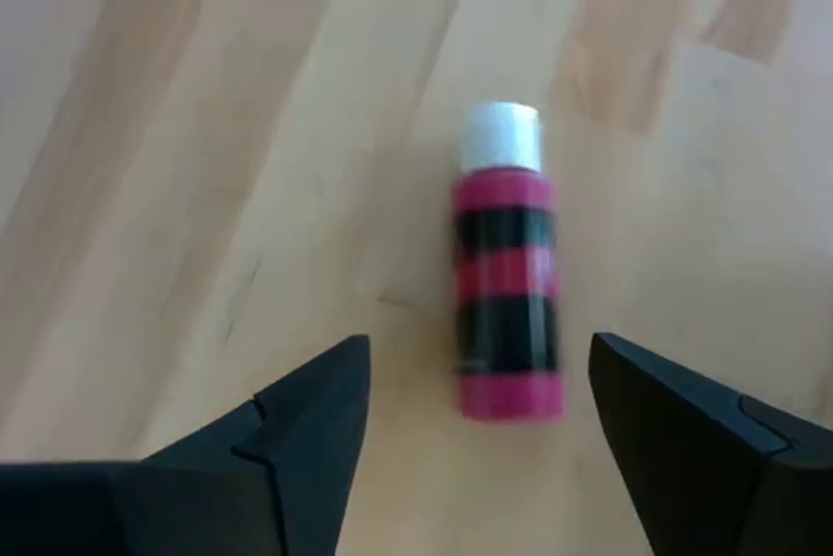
(1) Please tell me how long the bottle is. Report lengths in millimeters.
Solution: Probably 100 mm.
(2) If you stretched a string from the white cap at pixel (x=500, y=141) straight to the bottle at pixel (x=506, y=286), how long would it be in millimeters?
Solution: It comes to 47 mm.
(3) How wide is the white cap, for grasping purposes in millimeters?
Solution: roughly 26 mm
(4) How wide does the hand have to open to take the bottle in millimeters?
Solution: 31 mm or so.
(5) Find the distance between the white cap and the camera. Report lengths in millimeters.
Solution: 161 mm.
